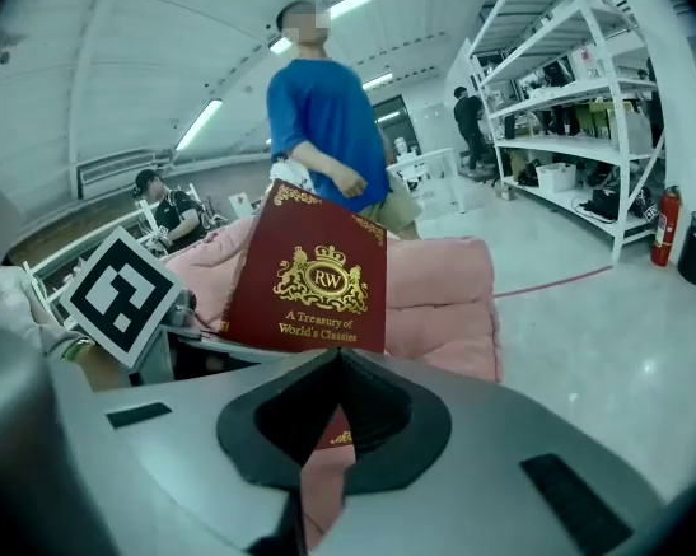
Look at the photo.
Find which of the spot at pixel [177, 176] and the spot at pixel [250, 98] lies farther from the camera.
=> The spot at pixel [177, 176]
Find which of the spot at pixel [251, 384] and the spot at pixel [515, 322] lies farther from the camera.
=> The spot at pixel [515, 322]
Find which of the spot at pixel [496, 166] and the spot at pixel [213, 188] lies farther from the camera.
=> The spot at pixel [213, 188]
